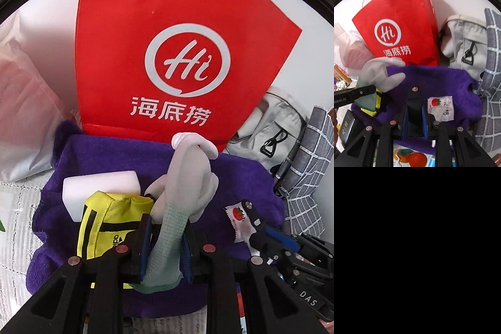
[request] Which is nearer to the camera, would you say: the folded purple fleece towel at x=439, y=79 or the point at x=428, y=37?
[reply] point at x=428, y=37
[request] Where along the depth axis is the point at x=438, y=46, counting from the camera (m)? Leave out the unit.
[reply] 0.209
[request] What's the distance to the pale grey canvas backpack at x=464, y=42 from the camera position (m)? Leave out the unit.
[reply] 0.151
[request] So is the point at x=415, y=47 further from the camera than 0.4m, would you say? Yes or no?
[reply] No.
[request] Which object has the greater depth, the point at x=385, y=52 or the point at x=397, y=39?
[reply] point at x=385, y=52
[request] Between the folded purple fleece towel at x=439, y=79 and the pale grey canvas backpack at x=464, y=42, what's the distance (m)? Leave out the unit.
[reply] 0.126
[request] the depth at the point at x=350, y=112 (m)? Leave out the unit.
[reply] 0.163
